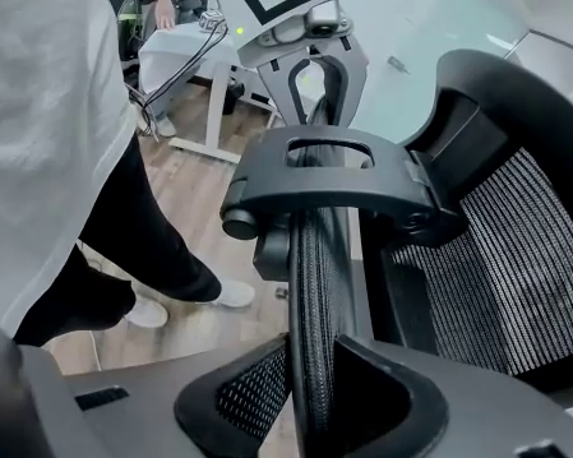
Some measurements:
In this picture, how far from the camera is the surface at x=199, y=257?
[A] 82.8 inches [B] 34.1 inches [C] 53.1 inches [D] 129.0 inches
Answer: [B] 34.1 inches
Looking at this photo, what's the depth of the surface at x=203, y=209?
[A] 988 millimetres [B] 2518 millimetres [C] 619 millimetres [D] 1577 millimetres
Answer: [A] 988 millimetres
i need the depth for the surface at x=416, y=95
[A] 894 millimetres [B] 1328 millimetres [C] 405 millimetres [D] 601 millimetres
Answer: [B] 1328 millimetres
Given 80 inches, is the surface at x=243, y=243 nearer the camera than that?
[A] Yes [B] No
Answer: [A] Yes
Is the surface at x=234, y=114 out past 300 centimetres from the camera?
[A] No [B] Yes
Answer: [A] No
